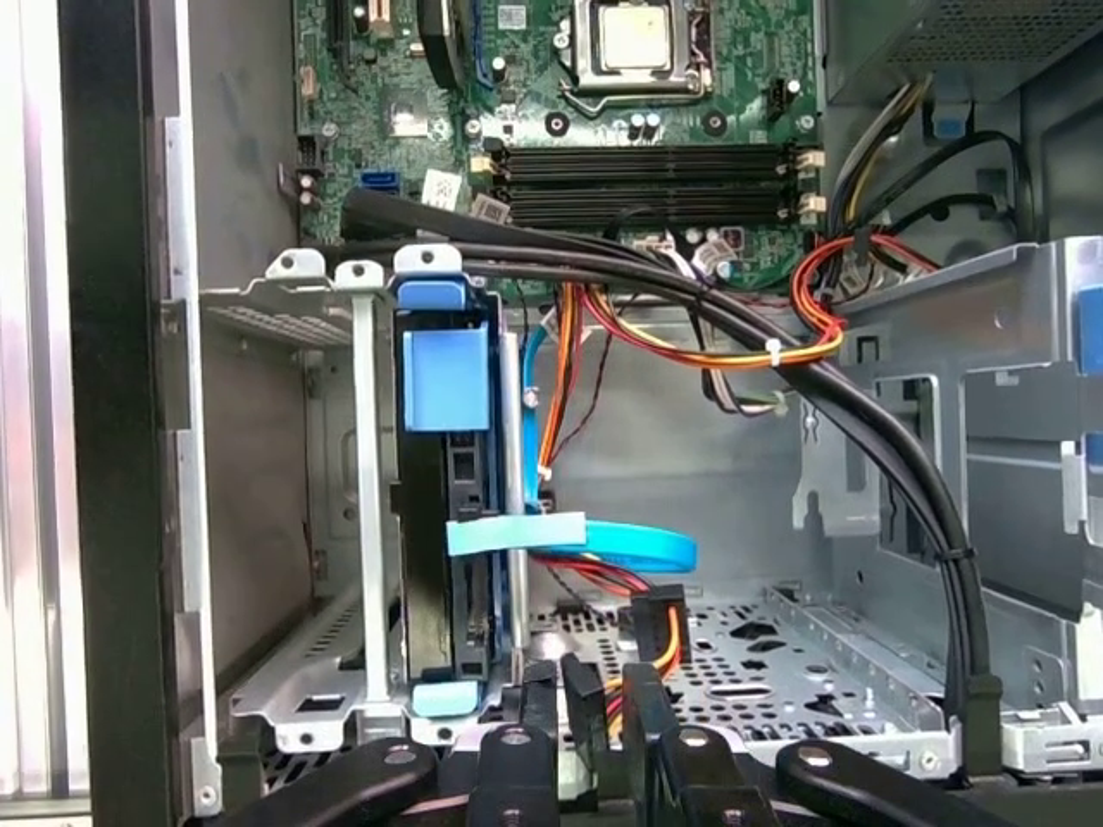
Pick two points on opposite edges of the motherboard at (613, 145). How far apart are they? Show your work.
Actual span: about 24.0 cm
Opposite edges: (299, 145), (814, 145)
Span in the image = 814 - 299 = 515 px
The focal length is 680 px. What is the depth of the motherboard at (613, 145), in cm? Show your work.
Distance from the camera = focal length * actual span / span in the image = 680 * 24.0 / 515 = 31.7 cm
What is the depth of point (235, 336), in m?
0.248
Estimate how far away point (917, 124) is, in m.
0.335
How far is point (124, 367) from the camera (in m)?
0.159
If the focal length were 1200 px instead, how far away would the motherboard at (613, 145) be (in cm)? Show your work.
Distance from the camera = focal length * actual span / span in the image = 1200 * 24.0 / 515 = 55.9 cm
